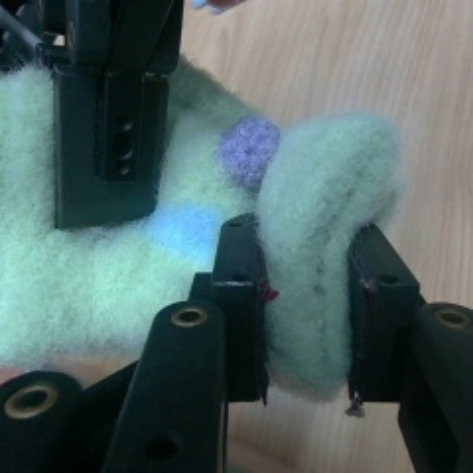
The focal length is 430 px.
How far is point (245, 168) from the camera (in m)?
0.090
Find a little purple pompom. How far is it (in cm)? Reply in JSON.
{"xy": [249, 146], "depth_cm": 9.0}
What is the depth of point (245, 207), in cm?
9.3
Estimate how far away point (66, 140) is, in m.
0.080
